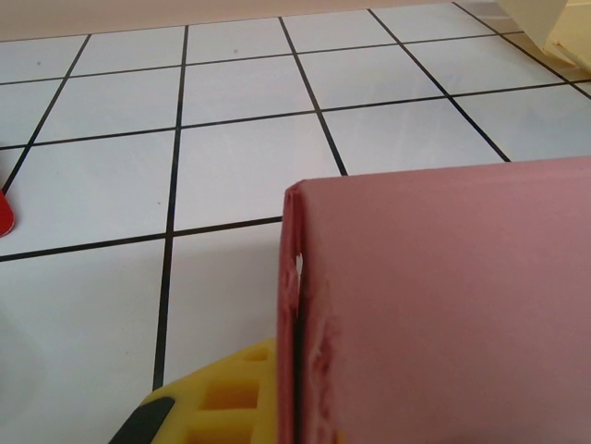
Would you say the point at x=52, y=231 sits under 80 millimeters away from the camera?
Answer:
no
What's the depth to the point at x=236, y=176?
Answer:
217 millimeters
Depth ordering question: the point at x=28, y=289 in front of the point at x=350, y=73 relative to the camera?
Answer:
yes
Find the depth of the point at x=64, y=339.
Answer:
150 millimeters
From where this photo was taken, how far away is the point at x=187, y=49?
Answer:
343 millimeters
